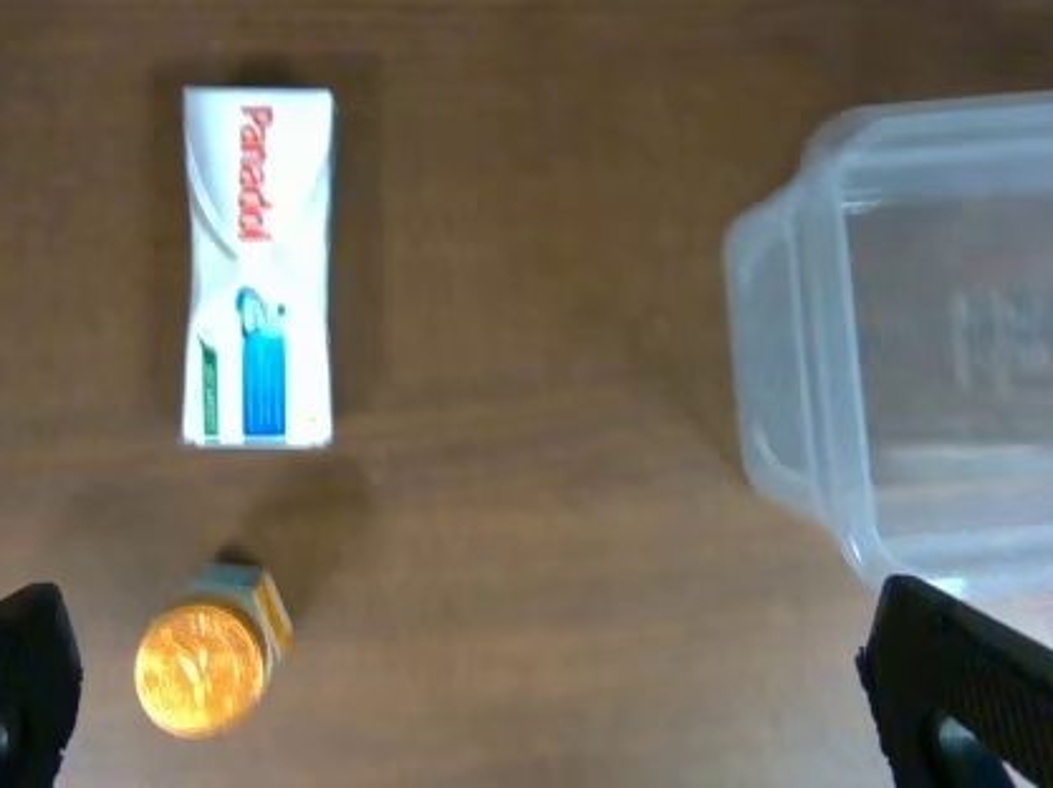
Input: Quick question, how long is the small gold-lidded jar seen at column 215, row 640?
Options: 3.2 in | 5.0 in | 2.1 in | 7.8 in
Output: 2.1 in
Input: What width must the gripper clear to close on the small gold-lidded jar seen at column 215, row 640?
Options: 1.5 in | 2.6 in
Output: 1.5 in
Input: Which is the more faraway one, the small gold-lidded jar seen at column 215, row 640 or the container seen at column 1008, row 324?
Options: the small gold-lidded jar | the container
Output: the container
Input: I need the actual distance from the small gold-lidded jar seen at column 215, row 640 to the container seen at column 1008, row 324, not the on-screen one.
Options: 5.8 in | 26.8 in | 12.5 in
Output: 12.5 in
